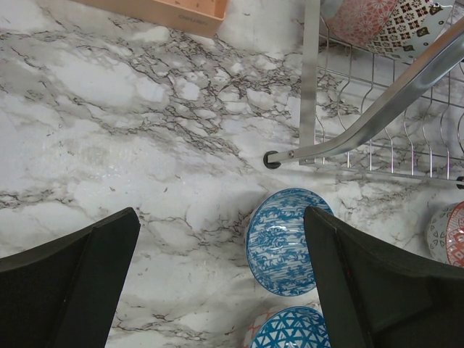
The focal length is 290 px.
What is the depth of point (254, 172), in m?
0.359
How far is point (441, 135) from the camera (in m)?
0.486
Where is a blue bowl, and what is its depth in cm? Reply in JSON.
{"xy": [278, 255], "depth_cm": 35.4}
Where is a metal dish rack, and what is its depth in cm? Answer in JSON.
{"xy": [421, 130], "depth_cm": 46.9}
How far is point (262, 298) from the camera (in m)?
0.359
